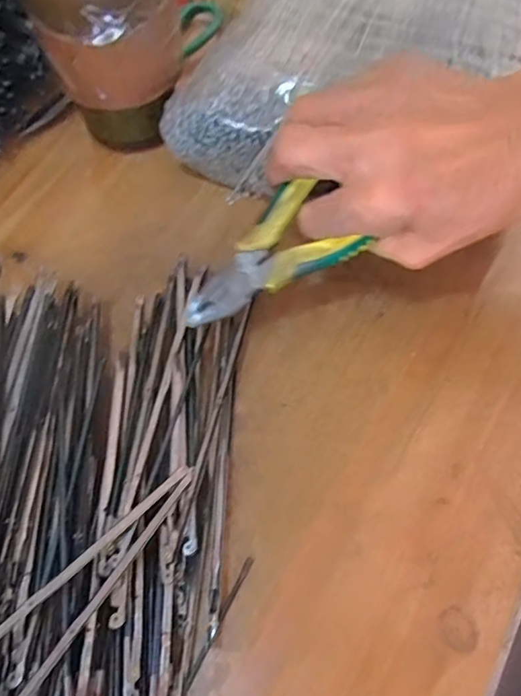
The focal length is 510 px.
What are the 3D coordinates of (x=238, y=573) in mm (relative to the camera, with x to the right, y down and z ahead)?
(-11, 113, 240)

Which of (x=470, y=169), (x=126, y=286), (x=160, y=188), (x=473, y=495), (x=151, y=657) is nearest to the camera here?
(x=151, y=657)

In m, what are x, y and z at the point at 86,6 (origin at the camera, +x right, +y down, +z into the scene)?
(-0.093, -0.177, 0.308)

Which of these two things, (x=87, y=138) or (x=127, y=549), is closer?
(x=127, y=549)

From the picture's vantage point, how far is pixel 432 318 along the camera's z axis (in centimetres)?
31.9

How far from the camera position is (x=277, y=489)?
264 mm

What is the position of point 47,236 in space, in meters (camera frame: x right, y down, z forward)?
(-0.141, -0.070, 0.355)

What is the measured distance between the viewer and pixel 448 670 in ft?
0.723

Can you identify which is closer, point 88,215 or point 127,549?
point 127,549

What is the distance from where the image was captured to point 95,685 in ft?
0.655

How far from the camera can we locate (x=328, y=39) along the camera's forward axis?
340 millimetres

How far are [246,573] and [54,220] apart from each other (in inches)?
10.42

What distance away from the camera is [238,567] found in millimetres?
241

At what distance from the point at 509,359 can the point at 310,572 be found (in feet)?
0.560

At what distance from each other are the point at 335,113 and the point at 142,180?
0.168m

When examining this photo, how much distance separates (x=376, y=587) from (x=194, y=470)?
0.355 ft

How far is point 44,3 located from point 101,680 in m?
0.346

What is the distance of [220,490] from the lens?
25.9 centimetres

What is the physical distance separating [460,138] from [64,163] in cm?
27.2

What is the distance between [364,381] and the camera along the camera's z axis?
0.976ft

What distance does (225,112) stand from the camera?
0.319 metres

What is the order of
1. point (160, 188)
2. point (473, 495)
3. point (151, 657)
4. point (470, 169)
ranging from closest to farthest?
1. point (151, 657)
2. point (470, 169)
3. point (473, 495)
4. point (160, 188)

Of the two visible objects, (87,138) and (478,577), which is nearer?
(478,577)
